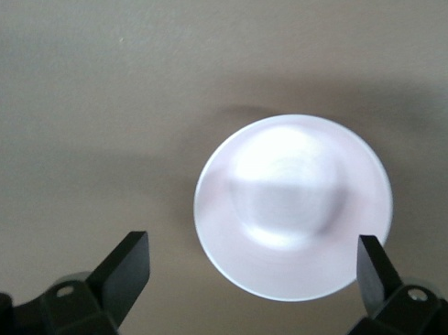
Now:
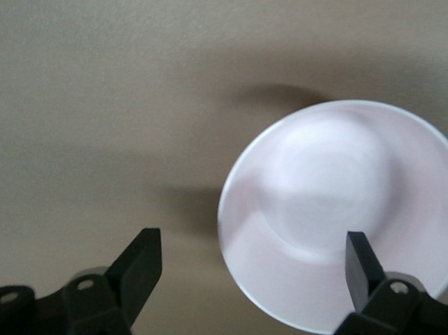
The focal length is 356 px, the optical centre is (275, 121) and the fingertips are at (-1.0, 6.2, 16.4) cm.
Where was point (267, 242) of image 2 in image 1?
[237, 229]
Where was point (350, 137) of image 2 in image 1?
[301, 144]
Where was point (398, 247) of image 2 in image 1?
[344, 232]
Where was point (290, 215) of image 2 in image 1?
[255, 208]
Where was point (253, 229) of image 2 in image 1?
[224, 218]
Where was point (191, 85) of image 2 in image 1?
[175, 108]
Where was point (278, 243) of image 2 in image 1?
[245, 230]
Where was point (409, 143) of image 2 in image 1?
[347, 151]
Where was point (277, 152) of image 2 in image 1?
[242, 155]
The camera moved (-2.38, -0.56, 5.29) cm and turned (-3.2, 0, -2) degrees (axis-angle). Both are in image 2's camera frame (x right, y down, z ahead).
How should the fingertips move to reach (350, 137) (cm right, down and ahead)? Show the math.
In image 1: (301, 144)
Lens distortion: small
Without the rotation = (301, 144) rotated by (3.2, 0, 2) degrees = (300, 125)
Parallax in x = 300 - 350 = -50 px
Pixels from centre = 300 - 275 = 25 px
Depth = (focal length · move right - pixels from centre · move ahead) / parallax = (356 · (-2.38) - 25 · 5.29) / (-50) = (-847.28 - 132.25) / (-50) = -979.53 / (-50) = 19.6 cm
Right of the camera = (x - centre x) · depth / focal length = (350 - 275) · 19.6 / 356 = 4.1 cm
Down from the camera = (y - centre y) · depth / focal length = (137 - 121) · 19.6 / 356 = 0.9 cm
From the fingertips = (right, down, depth) - fingertips = (4.1, 0.9, 19.6) - (-1.0, 6.2, 16.4) = (5.1, -5.3, 3.2) cm
Between the fingers? no
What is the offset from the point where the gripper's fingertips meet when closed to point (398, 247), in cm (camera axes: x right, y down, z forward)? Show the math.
In image 1: (344, 232)
Lens distortion: small
Without the rotation = (344, 232) rotated by (3.2, 0, 2) degrees = (339, 213)
Parallax in x = 339 - 398 = -59 px
Pixels from centre = 339 - 275 = 64 px
Depth = (focal length · move right - pixels from centre · move ahead) / parallax = (356 · (-2.38) - 64 · 5.29) / (-59) = (-847.28 - 338.56) / (-59) = -1185.84 / (-59) = 20.1 cm
Right of the camera = (x - centre x) · depth / focal length = (398 - 275) · 20.1 / 356 = 6.9 cm
Down from the camera = (y - centre y) · depth / focal length = (247 - 121) · 20.1 / 356 = 7.1 cm
From the fingertips = (right, down, depth) - fingertips = (6.9, 7.1, 20.1) - (-1.0, 6.2, 16.4) = (7.9, 0.9, 3.7) cm
Between the fingers? no
